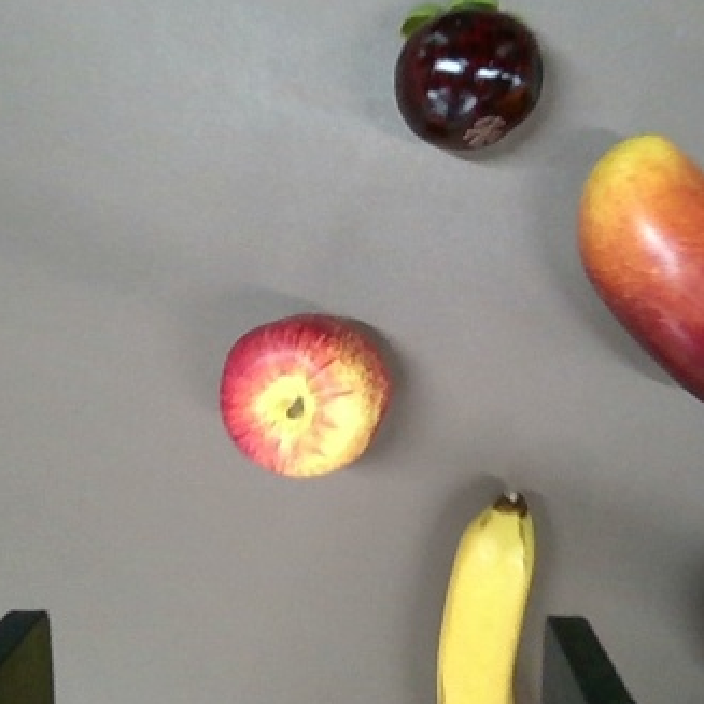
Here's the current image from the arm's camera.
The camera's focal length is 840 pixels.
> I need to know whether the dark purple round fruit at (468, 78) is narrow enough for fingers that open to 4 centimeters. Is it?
no
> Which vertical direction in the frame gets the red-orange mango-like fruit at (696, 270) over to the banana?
down
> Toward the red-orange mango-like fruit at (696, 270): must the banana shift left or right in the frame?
right
